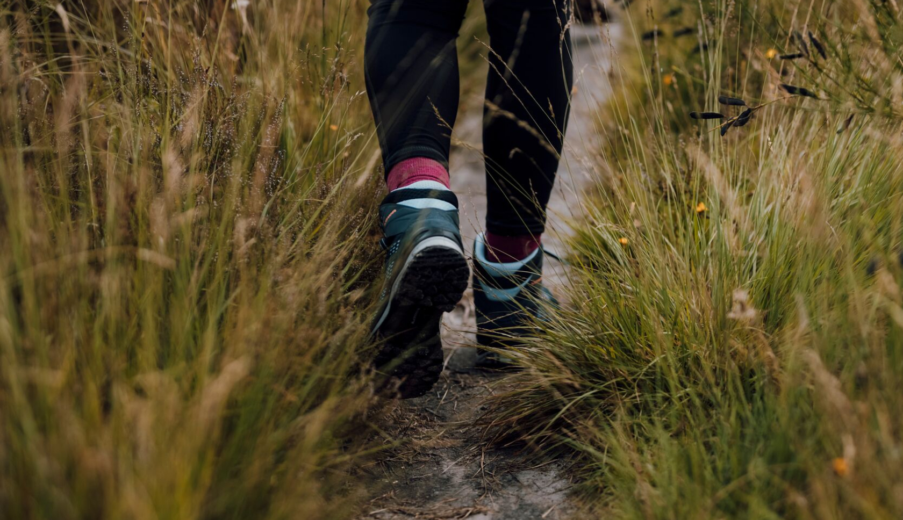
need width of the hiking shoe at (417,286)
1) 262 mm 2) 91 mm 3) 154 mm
2

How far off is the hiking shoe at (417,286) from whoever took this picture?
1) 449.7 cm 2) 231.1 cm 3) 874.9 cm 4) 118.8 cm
4

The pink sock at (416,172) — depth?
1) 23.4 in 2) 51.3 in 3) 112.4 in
2

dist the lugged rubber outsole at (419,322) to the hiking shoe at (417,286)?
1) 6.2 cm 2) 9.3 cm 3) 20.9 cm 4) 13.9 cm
1

